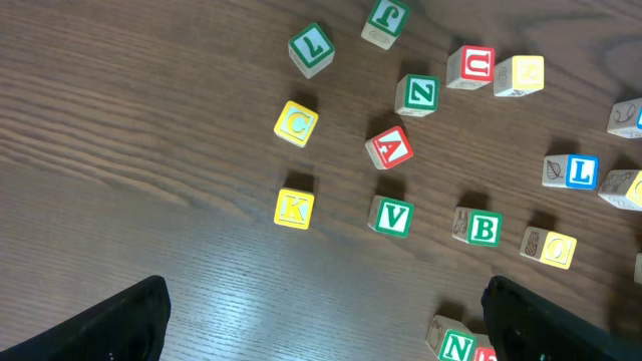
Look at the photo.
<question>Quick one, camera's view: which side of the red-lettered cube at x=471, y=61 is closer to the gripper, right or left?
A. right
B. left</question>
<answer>B</answer>
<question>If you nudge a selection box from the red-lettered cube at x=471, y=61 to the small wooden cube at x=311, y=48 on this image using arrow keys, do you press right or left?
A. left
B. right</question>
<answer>A</answer>
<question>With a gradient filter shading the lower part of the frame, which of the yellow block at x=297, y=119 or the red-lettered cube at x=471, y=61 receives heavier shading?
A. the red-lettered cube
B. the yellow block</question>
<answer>B</answer>
